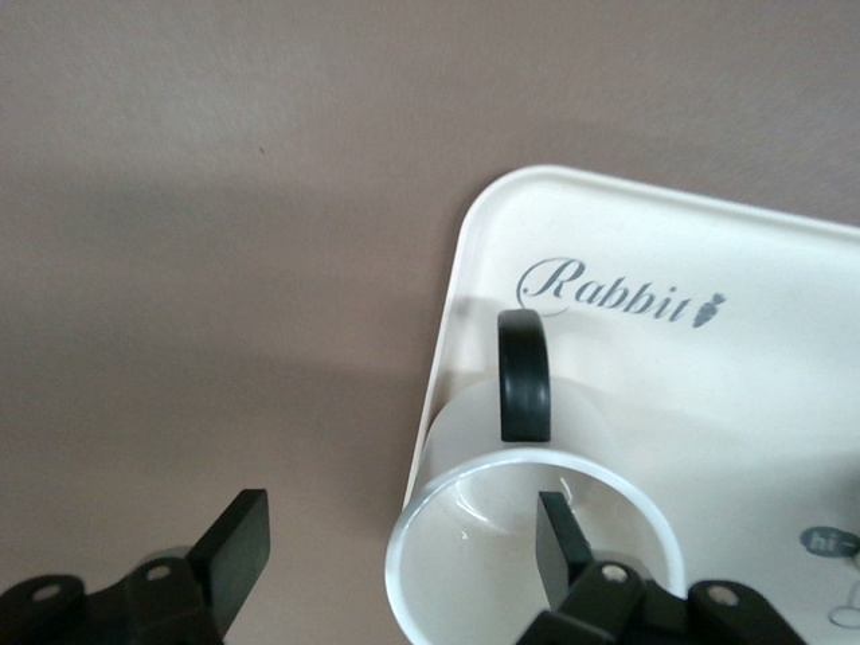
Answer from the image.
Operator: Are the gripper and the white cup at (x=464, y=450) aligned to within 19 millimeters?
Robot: no
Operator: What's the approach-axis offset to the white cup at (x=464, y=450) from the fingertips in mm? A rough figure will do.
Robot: 8
